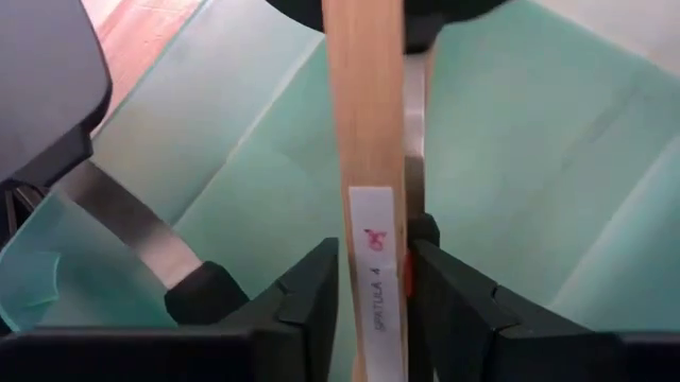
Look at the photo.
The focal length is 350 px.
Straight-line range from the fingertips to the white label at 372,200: 0.028 m.
